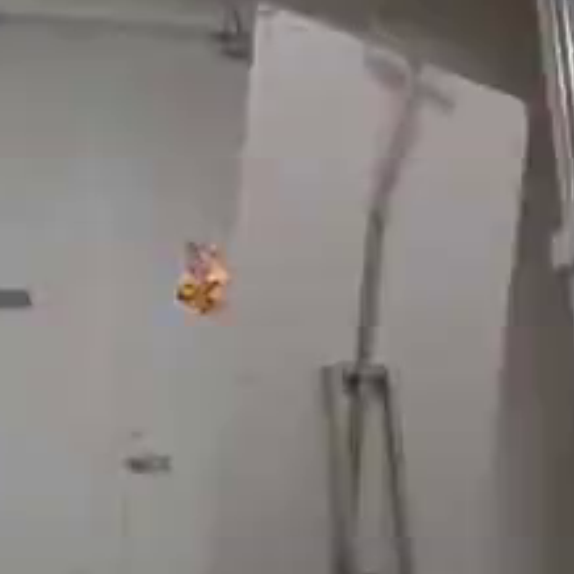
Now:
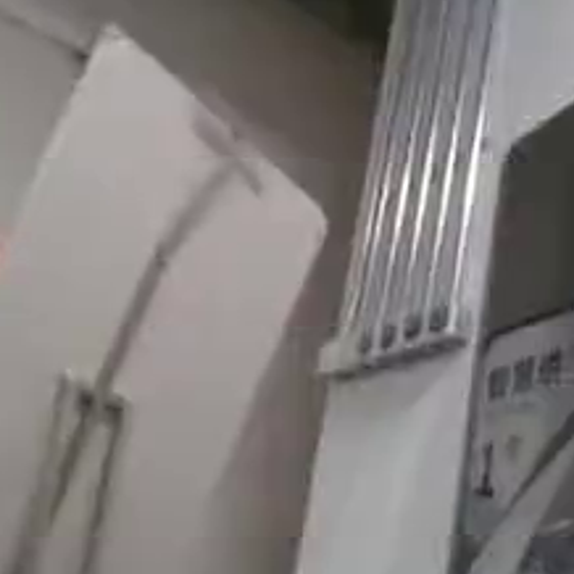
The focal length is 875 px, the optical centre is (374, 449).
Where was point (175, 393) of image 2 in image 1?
[431, 344]
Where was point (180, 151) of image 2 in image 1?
[366, 103]
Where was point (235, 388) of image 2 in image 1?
[487, 318]
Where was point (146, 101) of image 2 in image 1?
[315, 67]
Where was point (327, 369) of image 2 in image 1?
[563, 262]
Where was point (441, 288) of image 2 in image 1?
out of view
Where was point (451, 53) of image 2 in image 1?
out of view
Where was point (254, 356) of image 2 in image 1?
[495, 280]
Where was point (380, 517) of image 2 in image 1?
out of view
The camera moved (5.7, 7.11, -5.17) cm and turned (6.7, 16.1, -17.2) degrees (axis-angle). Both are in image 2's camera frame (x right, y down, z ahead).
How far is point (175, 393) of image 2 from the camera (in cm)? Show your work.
Match in image 1: (431, 344)
Lens distortion: small
With the camera's turn undone = (431, 344) rotated by (-6.7, -16.1, 17.2) degrees = (200, 430)
Disparity in y = 430 - 393 = 37 px
Pixels from centre = 430 - 449 = -19 px
Depth = (focal length * move down - pixels from centre * move ahead) / disparity = (875 * 7.11 - (-19) * (-5.17)) / 37 = (6221.25 - 98.23) / 37 = 6123.02 / 37 = 165.5 cm
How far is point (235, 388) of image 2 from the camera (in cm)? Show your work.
Match in image 1: (487, 318)
Lens distortion: small
With the camera's turn undone = (487, 318) rotated by (-6.7, -16.1, 17.2) degrees = (261, 423)
Disparity in y = 423 - 388 = 35 px
Pixels from centre = 423 - 449 = -26 px
Depth = (focal length * move down - pixels from centre * move ahead) / disparity = (875 * 7.11 - (-26) * (-5.17)) / 35 = (6221.25 - 134.42) / 35 = 6086.83 / 35 = 173.9 cm
